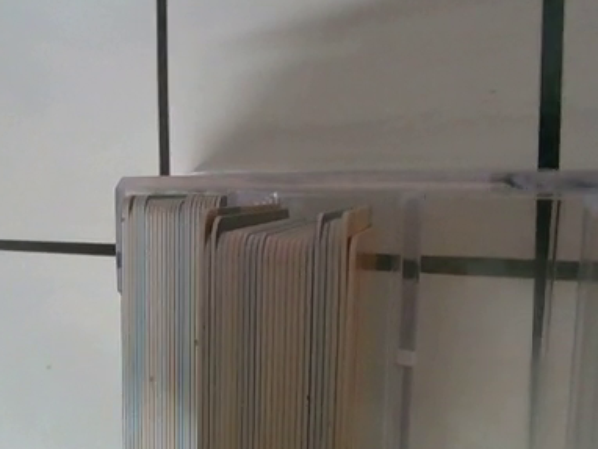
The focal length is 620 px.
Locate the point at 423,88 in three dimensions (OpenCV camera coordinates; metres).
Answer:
(0.027, -0.030, 0.141)

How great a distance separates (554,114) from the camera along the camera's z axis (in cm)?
12.9

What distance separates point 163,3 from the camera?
0.175 meters

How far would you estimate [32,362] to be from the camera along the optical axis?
208 mm

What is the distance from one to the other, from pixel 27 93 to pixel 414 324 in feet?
0.487

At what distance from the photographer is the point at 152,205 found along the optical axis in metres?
0.103

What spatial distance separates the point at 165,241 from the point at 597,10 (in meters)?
0.092

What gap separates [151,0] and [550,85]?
10.9 cm

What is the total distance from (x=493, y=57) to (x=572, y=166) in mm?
27

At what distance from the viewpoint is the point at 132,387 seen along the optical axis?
0.106m

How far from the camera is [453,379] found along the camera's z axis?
0.140m

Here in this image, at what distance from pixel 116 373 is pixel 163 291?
0.329 ft

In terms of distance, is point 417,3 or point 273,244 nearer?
point 273,244

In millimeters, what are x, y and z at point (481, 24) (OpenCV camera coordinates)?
(37, -41, 136)

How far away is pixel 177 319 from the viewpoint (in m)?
0.101

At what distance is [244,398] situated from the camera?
0.095 m

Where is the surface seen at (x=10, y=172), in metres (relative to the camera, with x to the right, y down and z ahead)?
(-0.102, -0.019, 0.210)

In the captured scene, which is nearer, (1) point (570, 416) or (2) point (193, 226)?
(2) point (193, 226)

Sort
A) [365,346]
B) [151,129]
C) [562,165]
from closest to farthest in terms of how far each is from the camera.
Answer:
[562,165] → [365,346] → [151,129]

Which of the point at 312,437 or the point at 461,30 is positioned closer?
the point at 312,437

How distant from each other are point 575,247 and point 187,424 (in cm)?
8.3

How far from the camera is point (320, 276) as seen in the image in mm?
90

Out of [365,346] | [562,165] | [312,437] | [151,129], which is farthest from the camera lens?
[151,129]
